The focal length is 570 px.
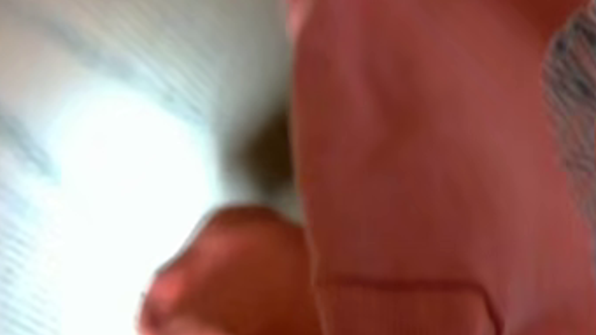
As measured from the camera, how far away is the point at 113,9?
0.808ft

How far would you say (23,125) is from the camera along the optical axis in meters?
0.26

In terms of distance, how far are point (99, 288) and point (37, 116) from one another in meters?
0.08

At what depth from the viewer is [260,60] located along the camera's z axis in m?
0.25

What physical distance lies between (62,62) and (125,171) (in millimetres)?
50

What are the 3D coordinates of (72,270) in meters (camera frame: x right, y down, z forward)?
(-0.103, 0.049, 0.284)

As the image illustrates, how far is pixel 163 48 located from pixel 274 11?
0.05 metres

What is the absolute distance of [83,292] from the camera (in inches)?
11.33

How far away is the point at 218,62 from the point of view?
254 mm

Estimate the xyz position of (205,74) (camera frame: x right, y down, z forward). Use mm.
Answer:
(-37, -39, 255)

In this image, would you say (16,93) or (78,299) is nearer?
(16,93)

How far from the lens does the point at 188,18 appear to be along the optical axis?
9.77 inches

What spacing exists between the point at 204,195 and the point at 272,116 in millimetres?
49

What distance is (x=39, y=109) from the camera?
258 mm

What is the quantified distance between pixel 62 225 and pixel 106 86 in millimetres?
68

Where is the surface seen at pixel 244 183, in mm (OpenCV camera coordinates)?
(-23, 8, 272)

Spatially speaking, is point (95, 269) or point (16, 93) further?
point (95, 269)

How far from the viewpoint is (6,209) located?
10.74 inches

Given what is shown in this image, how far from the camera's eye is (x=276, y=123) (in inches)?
10.36

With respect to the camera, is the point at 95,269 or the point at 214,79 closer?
the point at 214,79

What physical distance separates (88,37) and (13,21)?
0.03m
